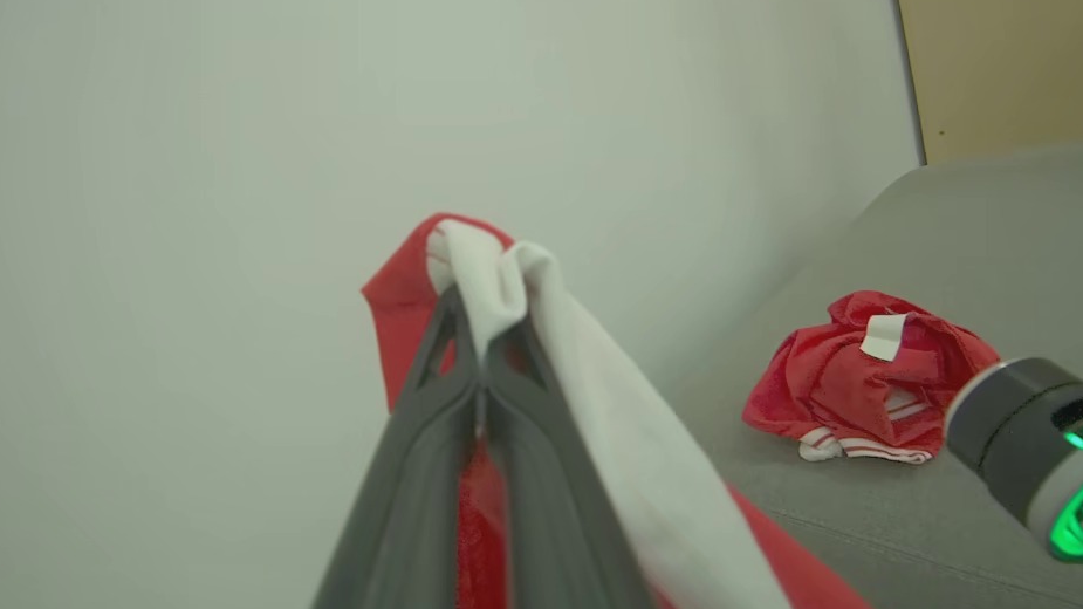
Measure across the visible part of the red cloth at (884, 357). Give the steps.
Physical size ≈ 13.5 cm
Endpoints: (842, 443), (910, 304)
Size in the image = √((910 − 842)² + (443 − 304)²) = 155 px
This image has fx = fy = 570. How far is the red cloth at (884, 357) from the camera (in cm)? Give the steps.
Distance from the camera = focal length × physical size ÷ size in the image = 570 × 13.5 ÷ 155 = 49.6 cm
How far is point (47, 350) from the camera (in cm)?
52.4
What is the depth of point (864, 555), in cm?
44.5
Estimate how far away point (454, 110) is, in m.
0.763
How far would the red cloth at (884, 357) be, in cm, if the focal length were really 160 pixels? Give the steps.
Distance from the camera = focal length × physical size ÷ size in the image = 160 × 13.5 ÷ 155 = 13.9 cm
